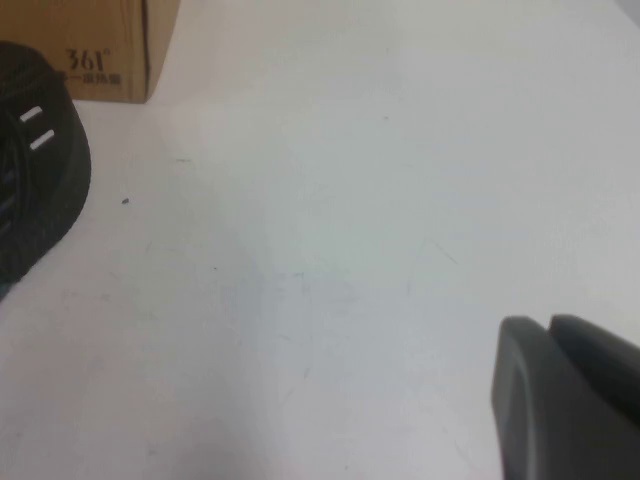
**Camera-to-thin scratch near [440, 250] range? Use a full sentence.**
The camera sees the thin scratch near [440, 250] at a depth of 27.7 cm.

**Quick check: how far is the spot at [61, 419] from the spot at [375, 190]? Reply in plain English.**
Straight-line distance, the spot at [61, 419] to the spot at [375, 190]: 18.2 cm.

**What's the z-distance of the spot at [344, 343] from the camera? Use a full sentence.**
The range from the camera to the spot at [344, 343] is 22.6 cm.

**What depth would a depth sensor at the camera report for the spot at [327, 118]? Use a full sentence.**
The spot at [327, 118] has a depth from the camera of 35.7 cm.

